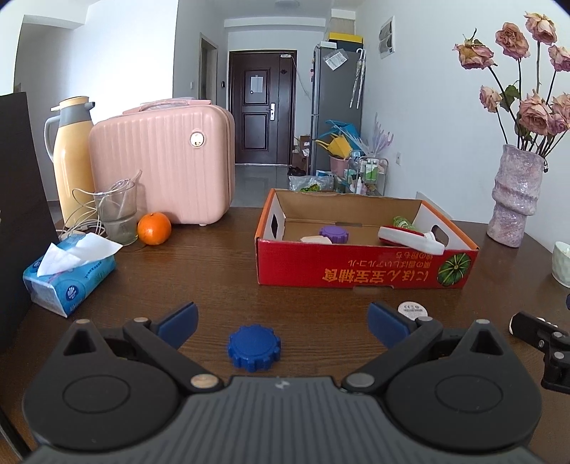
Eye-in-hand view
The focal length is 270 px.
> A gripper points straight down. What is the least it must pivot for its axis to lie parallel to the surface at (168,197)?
2°
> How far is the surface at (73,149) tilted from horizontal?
83°
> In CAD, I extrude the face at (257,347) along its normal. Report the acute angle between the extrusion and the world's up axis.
2°
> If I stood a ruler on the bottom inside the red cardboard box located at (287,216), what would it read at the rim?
6.9 centimetres
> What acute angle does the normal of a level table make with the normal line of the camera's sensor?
65°
